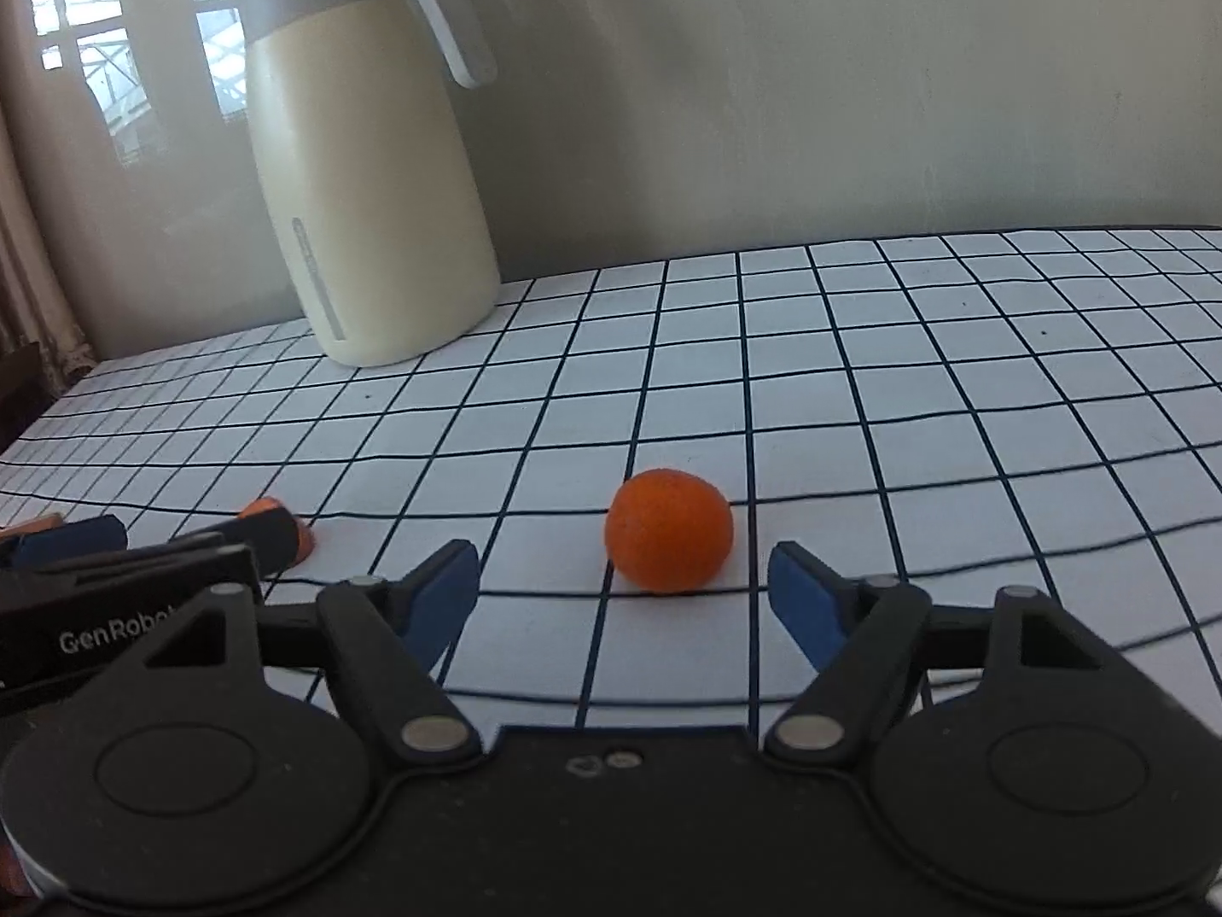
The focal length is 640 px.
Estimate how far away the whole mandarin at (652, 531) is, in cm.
19.1
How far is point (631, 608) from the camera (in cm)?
19.1
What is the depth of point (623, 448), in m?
0.261
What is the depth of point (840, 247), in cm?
39.1
